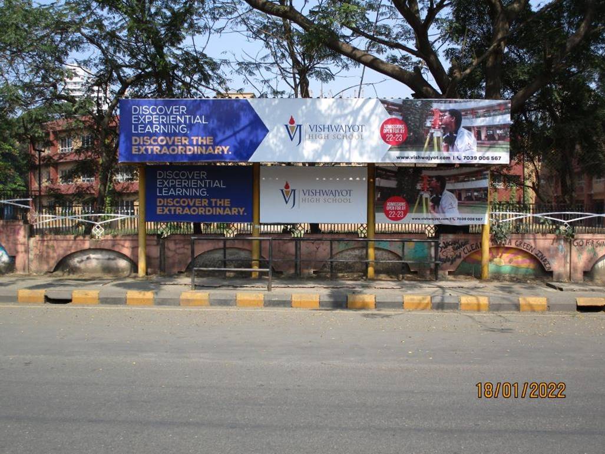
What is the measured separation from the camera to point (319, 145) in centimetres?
1059

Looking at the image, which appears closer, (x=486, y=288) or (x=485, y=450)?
(x=485, y=450)

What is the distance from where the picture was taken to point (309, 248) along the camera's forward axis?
11547 millimetres

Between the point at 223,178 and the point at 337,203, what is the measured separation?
260cm

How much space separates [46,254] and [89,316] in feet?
14.8

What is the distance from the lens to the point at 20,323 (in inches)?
296

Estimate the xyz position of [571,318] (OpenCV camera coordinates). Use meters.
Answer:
(4.48, 1.53, 8.41)

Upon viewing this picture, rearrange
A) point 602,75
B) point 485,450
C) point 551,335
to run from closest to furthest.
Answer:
point 485,450 → point 551,335 → point 602,75

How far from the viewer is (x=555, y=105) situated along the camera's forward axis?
51.1 ft

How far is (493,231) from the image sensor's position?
1129 cm

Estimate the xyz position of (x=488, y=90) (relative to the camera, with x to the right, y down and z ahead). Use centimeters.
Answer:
(456, -334, 1238)

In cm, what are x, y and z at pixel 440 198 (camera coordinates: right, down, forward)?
(306, -62, 1120)

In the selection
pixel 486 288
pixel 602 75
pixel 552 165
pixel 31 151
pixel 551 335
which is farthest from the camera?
pixel 31 151

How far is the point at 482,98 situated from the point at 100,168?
40.3 feet

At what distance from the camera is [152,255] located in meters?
11.7

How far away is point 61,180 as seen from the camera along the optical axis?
694 inches

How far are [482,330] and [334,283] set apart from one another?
154 inches

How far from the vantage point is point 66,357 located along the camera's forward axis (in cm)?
574

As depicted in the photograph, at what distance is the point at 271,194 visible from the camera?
1120cm

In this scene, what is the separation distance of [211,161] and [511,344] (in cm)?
678

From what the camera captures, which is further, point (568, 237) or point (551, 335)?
point (568, 237)

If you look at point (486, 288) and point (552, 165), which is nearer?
point (486, 288)

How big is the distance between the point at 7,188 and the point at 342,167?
83.2ft
